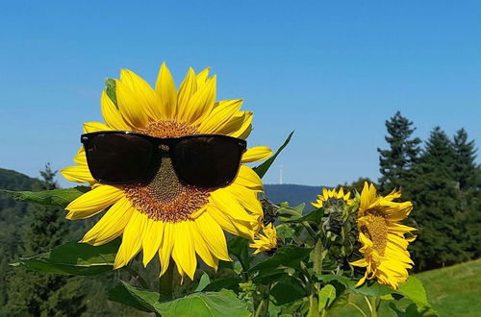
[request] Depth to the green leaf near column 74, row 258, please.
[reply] 79.3 centimeters
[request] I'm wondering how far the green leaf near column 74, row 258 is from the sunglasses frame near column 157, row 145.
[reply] 13.4 centimeters
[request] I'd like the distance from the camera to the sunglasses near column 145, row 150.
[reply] 76.0 centimeters
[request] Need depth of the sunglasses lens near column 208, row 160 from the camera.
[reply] 76.6 centimeters
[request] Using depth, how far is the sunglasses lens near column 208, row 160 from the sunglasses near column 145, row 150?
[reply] 5.6 centimeters
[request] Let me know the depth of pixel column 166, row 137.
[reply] 77.0 centimeters
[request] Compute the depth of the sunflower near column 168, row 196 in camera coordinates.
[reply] 77.6 centimeters
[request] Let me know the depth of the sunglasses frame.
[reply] 76.4 centimeters
